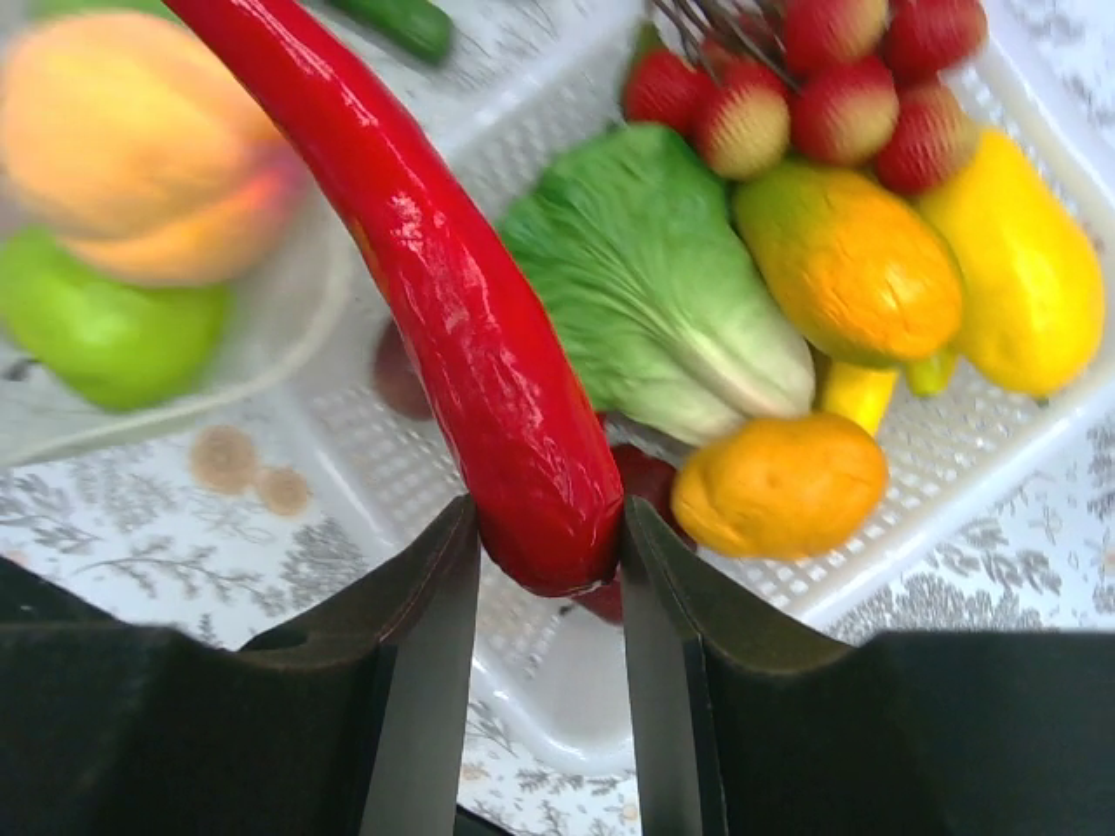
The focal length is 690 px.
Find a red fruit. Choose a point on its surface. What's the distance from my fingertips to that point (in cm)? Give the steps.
Where the fingertips would meet: pixel (551, 513), depth ≈ 14.9 cm
Red fruit: pixel (845, 112), depth ≈ 24.9 cm
Ahead = object depth - fingertip depth = 24.9 - 14.9 = 10.0 cm
Right of the fingertips ≈ 10.7 cm
Down from the fingertips ≈ -13.4 cm
Distance = √(ahead² + right² + down²) = √(10.0² + 10.7² + (-13.4)²) = 19.9 cm
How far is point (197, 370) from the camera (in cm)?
26.0
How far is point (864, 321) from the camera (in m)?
0.259
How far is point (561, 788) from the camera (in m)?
0.402
